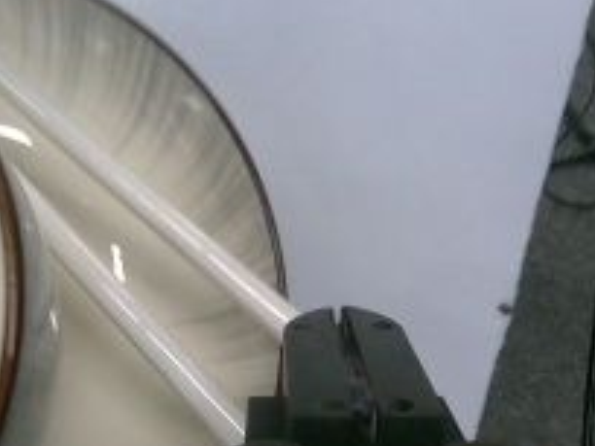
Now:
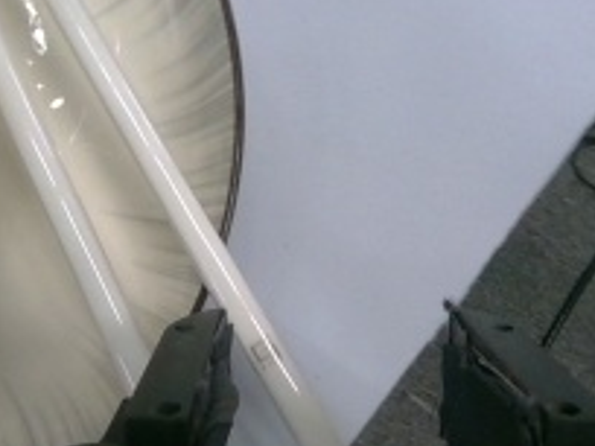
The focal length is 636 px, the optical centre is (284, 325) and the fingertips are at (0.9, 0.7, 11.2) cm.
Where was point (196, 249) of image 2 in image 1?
[264, 321]
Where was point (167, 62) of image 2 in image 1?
[183, 174]
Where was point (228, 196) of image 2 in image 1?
[276, 263]
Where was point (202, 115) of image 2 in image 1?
[228, 206]
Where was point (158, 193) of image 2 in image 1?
[223, 286]
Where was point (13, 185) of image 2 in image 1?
[78, 331]
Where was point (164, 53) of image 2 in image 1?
[179, 167]
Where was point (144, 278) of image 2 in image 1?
[222, 370]
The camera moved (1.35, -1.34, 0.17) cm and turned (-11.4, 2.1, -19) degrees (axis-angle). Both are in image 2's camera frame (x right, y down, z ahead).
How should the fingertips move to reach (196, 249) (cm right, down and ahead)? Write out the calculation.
Match in image 1: (264, 321)
Lens distortion: small
Corrected for the turn = (264, 321) rotated by (11.4, -2.1, 19) degrees = (264, 184)
Shift in x = 264 - 196 = 68 px
Pixels from centre = 264 - 284 = -20 px
Depth = (focal length · move right - pixels from centre · move ahead) / shift = (636 · 1.35 - (-20) · 0.17) / 68 = (858.6 - (-3.4)) / 68 = 862 / 68 = 12.7 cm
Right of the camera = (x - centre x) · depth / focal length = (196 - 284) · 12.7 / 636 = -1.8 cm
Down from the camera = (y - centre y) · depth / focal length = (249 - 325) · 12.7 / 636 = -1.5 cm
Offset = (right, down, depth) - fingertips = (-1.8, -1.5, 12.7) - (0.9, 0.7, 11.2) = (-2.7, -2.2, 1.5) cm
Would the fingertips close on that exact spot? no
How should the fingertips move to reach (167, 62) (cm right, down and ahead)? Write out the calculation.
Match in image 1: (183, 174)
Lens distortion: small
Corrected for the turn = (183, 174) rotated by (11.4, -2.1, 19) degrees = (232, 1)
Shift in x = 232 - 167 = 65 px
Pixels from centre = 232 - 284 = -52 px
Depth = (focal length · move right - pixels from centre · move ahead) / shift = (636 · 1.35 - (-52) · 0.17) / 65 = (858.6 - (-8.84)) / 65 = 867.44 / 65 = 13.3 cm
Right of the camera = (x - centre x) · depth / focal length = (167 - 284) · 13.3 / 636 = -2.4 cm
Down from the camera = (y - centre y) · depth / focal length = (62 - 325) · 13.3 / 636 = -5.5 cm
Offset = (right, down, depth) - fingertips = (-2.4, -5.5, 13.3) - (0.9, 0.7, 11.2) = (-3.3, -6.2, 2.1) cm
Would the fingertips close on that exact spot? no
